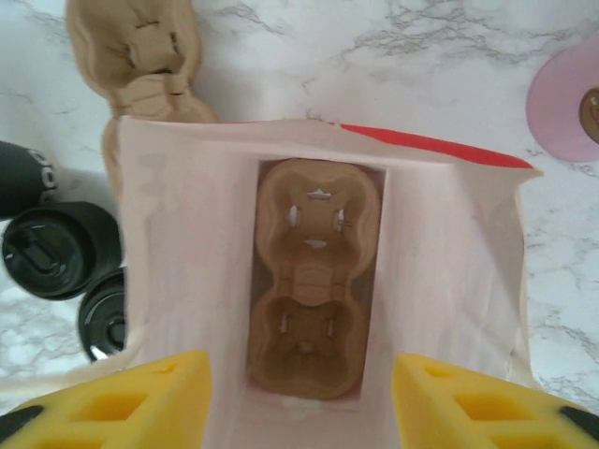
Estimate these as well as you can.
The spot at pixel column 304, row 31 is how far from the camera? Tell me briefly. 0.344 meters from the camera.
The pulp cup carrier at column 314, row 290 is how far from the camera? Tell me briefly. 0.325 meters from the camera.
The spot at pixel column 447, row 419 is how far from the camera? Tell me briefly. 0.060 meters from the camera.
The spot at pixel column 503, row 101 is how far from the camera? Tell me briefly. 0.342 meters from the camera.
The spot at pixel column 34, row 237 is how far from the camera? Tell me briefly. 0.313 meters from the camera.
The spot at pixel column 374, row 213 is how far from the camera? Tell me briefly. 0.313 meters from the camera.
